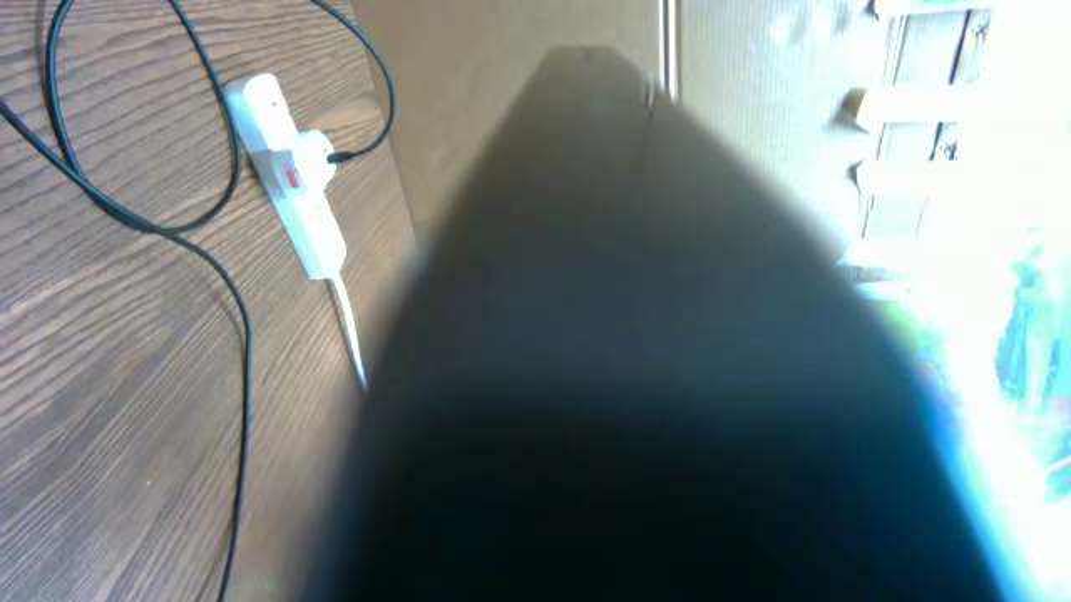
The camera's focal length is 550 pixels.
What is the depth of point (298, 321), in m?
0.552
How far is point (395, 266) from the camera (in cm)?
82.8
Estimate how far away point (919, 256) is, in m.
0.913
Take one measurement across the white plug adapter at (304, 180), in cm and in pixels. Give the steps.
Physical span ≈ 20.1 cm
Opposite edges: (254, 76), (343, 261)
Apparent span = √((343 − 254)² + (261 − 76)²) = 205 px
